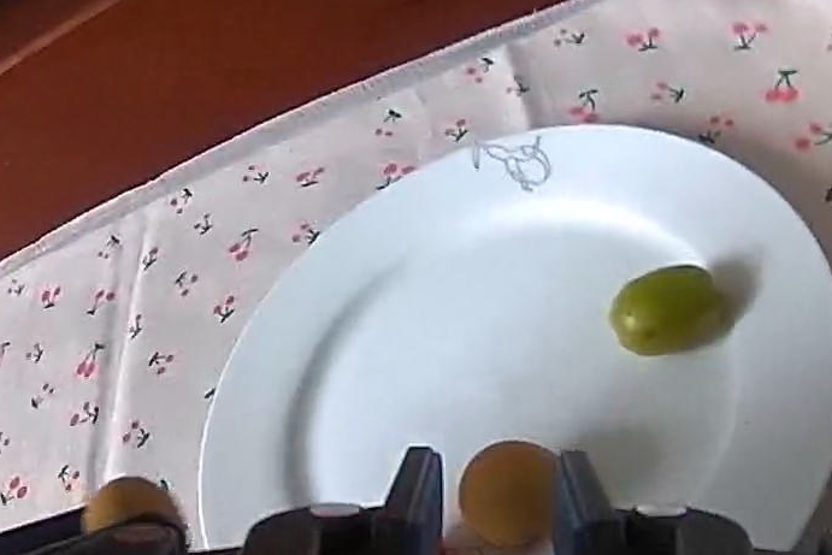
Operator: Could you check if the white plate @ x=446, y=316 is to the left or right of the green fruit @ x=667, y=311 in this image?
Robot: left
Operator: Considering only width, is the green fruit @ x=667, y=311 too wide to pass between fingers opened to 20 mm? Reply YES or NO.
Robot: YES.
